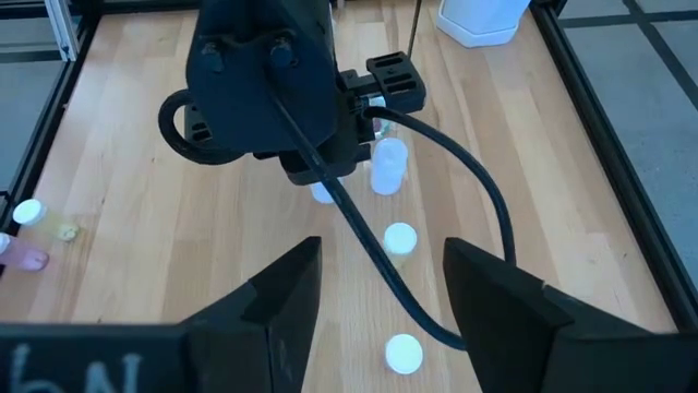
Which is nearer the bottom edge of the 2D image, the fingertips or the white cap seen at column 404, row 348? the white cap seen at column 404, row 348
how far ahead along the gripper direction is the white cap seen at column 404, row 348 approx. 10 cm
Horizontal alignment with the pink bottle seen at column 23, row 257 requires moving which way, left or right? left
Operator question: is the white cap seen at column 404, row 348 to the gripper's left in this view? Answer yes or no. no
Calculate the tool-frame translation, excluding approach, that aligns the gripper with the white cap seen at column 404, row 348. right 3 cm, down 14 cm
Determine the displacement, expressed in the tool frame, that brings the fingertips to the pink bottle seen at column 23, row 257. left 36 cm, down 14 cm, forward 23 cm
